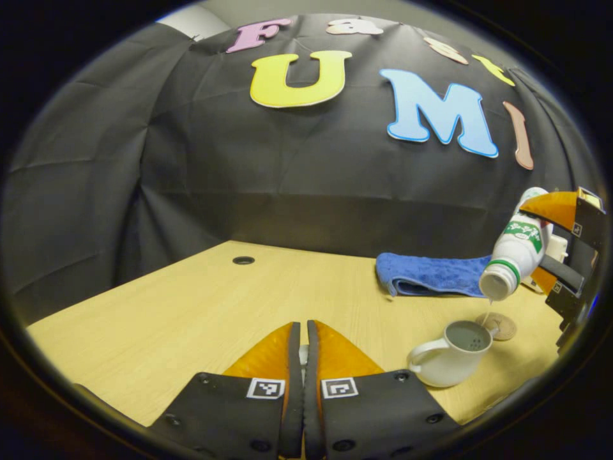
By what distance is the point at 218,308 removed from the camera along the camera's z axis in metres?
0.276

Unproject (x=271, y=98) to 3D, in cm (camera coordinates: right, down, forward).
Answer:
(-10.6, -47.8, 51.0)

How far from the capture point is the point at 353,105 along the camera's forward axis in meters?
0.489

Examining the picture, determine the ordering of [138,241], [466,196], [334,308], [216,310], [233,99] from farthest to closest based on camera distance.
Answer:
[138,241]
[233,99]
[466,196]
[334,308]
[216,310]

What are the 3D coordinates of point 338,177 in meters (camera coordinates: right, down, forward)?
(0.089, -0.167, 0.543)

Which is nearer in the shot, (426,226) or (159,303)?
(159,303)

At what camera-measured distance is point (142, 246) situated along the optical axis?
0.622 metres

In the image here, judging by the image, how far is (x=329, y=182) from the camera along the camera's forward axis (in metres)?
0.551

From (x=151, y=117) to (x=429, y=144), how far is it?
3.337 feet

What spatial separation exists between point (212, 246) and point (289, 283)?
17.35 inches

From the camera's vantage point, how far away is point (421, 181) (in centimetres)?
49.1

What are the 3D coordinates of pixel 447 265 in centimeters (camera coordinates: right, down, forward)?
(37.4, 10.4, 43.5)

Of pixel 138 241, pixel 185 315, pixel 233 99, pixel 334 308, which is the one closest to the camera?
pixel 185 315

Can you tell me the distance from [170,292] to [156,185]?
0.546m

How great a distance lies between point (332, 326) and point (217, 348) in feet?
0.531

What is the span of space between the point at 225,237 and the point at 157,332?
53.1 cm

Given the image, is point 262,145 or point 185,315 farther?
point 262,145

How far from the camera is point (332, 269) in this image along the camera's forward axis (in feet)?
1.630

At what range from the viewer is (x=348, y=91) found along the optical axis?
1.578 feet

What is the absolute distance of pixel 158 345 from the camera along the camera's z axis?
0.518ft

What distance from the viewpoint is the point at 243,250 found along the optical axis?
613 mm

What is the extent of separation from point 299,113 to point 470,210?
24.19 inches

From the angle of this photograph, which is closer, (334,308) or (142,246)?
(334,308)
